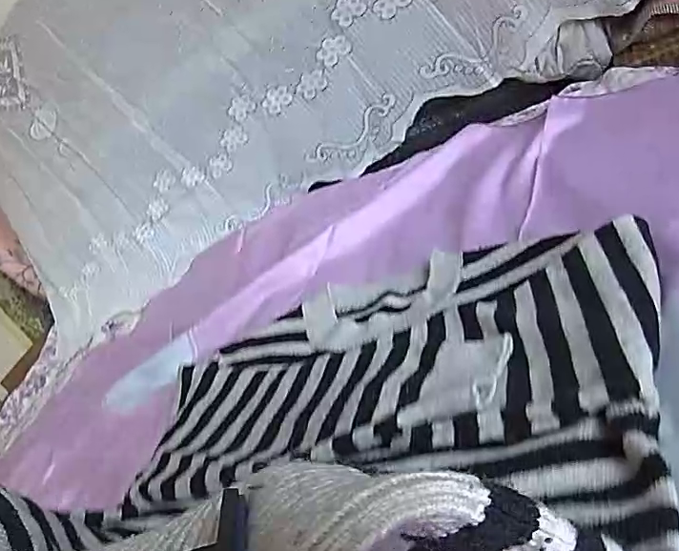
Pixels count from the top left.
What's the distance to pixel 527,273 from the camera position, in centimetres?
40.2 centimetres.

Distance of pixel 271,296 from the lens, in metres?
Its depth is about 0.619 metres.

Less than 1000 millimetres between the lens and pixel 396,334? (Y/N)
Y

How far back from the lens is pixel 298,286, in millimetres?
Close to 611 millimetres.

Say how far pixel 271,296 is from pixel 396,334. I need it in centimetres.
Somewhere around 22.0 centimetres.

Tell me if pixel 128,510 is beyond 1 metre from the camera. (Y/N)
N

